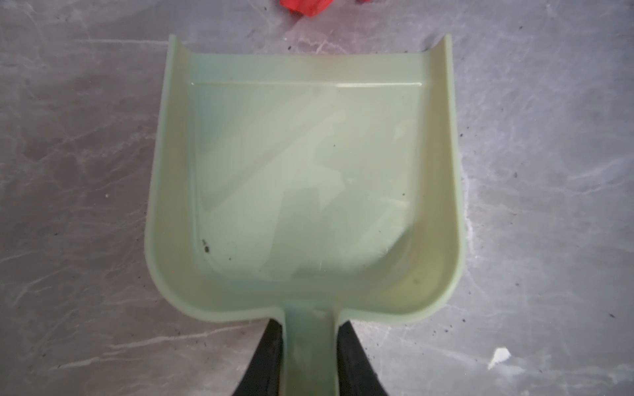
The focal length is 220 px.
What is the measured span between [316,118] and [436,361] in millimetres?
135

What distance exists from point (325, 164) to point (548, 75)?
116 millimetres

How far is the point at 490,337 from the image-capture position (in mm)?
115

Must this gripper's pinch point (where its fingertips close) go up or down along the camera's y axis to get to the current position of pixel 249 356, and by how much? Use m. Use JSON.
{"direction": "down", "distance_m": 0.034}

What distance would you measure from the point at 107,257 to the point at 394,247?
0.157m

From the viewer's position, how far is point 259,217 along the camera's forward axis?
0.108m

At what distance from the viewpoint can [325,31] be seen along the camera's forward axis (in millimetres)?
113

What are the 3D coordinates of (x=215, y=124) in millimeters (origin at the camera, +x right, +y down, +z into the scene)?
(-47, -33, 112)

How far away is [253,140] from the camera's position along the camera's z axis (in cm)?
11.1

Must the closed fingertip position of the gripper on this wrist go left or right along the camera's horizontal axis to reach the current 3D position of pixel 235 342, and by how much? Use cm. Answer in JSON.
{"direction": "left", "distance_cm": 4.0}

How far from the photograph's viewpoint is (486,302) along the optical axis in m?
0.115

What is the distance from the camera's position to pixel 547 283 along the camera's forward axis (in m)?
0.113

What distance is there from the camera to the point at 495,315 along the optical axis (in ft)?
0.377

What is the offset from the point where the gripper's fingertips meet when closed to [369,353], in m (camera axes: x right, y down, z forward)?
(0.033, 0.030, 0.025)

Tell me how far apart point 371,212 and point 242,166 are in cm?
6.7

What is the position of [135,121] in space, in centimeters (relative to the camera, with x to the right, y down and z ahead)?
(-9.4, -3.7, 12.1)

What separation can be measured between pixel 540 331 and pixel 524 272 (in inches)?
1.17

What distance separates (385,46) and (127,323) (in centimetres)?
19.9

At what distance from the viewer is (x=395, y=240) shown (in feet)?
0.352

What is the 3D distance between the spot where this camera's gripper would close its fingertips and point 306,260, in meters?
0.024

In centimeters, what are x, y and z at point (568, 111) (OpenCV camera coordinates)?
(12.7, -3.7, 10.8)

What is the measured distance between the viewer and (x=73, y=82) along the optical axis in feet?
0.401
